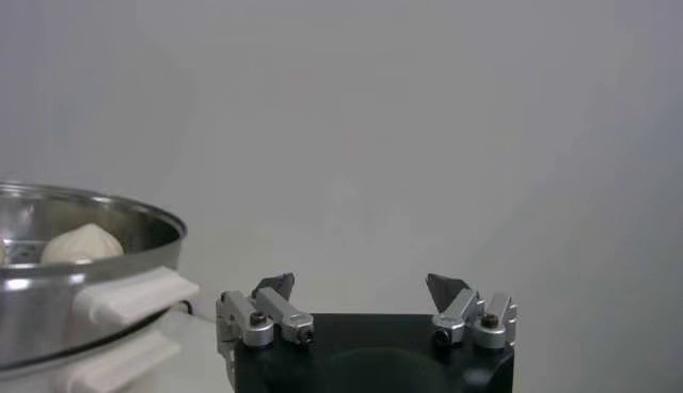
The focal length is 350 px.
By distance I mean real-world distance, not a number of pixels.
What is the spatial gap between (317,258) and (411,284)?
15.8 centimetres

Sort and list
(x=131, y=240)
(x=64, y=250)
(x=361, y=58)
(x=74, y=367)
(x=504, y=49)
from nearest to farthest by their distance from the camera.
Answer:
(x=74, y=367), (x=64, y=250), (x=131, y=240), (x=504, y=49), (x=361, y=58)

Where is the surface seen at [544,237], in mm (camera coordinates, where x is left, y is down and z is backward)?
(-283, 56, -493)

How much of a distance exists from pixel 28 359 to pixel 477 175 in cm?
51.4

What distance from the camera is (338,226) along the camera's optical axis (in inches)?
22.54

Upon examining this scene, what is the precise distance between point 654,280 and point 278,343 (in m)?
0.543

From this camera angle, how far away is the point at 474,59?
0.504 metres

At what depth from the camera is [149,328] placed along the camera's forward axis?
0.319 metres

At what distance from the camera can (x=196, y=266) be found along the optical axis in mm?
642

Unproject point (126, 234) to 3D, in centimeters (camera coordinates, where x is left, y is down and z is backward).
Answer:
(28.0, 4.6, -44.4)

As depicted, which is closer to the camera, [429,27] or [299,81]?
[429,27]

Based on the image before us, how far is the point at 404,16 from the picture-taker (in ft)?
1.735

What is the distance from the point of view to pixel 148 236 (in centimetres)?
43.5

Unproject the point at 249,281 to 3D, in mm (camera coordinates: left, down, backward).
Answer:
(170, 147, -617)

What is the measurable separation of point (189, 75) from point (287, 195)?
29.0 centimetres

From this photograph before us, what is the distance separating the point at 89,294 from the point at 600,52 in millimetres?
622

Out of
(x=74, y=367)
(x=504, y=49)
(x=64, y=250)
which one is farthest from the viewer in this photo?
(x=504, y=49)

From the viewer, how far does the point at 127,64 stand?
66.2cm

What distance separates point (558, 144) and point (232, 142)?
1.686 feet

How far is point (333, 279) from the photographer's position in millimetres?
578

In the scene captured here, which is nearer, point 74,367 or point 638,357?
point 74,367

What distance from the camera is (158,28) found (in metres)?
0.645

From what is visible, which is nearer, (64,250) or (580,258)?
(64,250)
